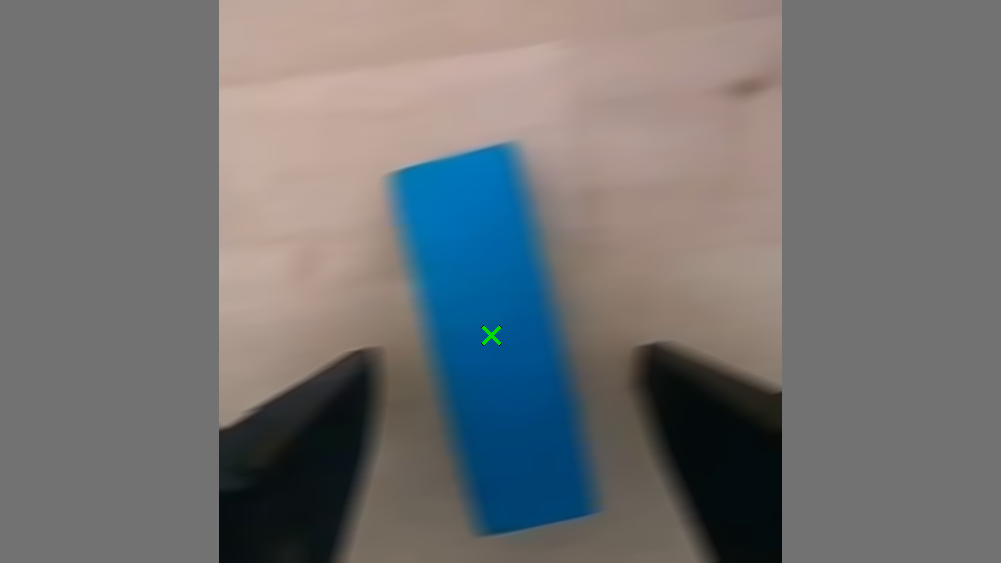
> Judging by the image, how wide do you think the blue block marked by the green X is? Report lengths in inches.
0.9 inches
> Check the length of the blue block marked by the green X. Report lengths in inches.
2.9 inches
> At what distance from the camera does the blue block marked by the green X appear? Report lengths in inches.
3.8 inches
